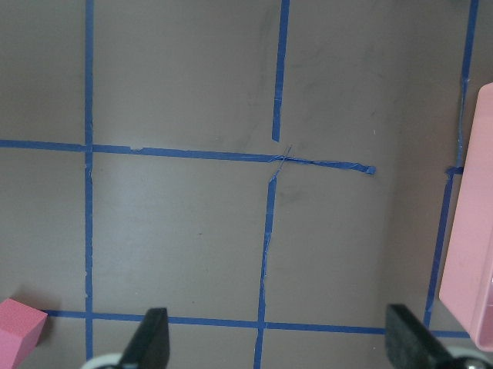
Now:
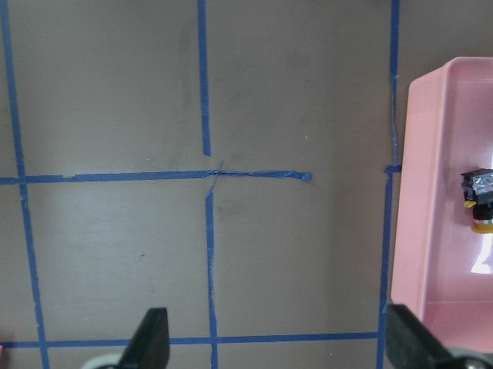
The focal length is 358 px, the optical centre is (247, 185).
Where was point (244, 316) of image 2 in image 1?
[293, 303]
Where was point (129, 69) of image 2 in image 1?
[209, 48]
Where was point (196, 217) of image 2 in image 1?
[257, 200]
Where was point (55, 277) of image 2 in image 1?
[110, 249]
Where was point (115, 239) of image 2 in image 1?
[174, 215]
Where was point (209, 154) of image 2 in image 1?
[277, 140]
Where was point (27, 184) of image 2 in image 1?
[93, 153]
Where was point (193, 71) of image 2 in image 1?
[272, 56]
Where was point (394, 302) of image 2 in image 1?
[442, 301]
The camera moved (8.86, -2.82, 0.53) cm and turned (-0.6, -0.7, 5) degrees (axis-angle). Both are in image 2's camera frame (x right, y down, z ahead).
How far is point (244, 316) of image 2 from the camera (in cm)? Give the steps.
Same point in image 1: (293, 303)
Lens distortion: small
With the camera's turn undone = (293, 303) rotated by (0.6, 0.7, -5) degrees = (307, 294)
Shift in x = 307 - 244 = 63 px
Pixels from centre = 307 - 247 = 60 px
Depth = (focal length * move right - pixels from centre * move ahead) / shift = (358 * 8.86 - 60 * 0.53) / 63 = (3171.88 - 31.8) / 63 = 3140.08 / 63 = 49.8 cm
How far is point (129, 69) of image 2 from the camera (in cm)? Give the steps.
Same point in image 1: (209, 48)
Lens distortion: small
With the camera's turn undone = (209, 48) rotated by (0.6, 0.7, -5) degrees = (201, 48)
Shift in x = 201 - 129 = 72 px
Pixels from centre = 201 - 247 = -46 px
Depth = (focal length * move right - pixels from centre * move ahead) / shift = (358 * 8.86 - (-46) * 0.53) / 72 = (3171.88 - (-24.38)) / 72 = 3196.26 / 72 = 44.4 cm
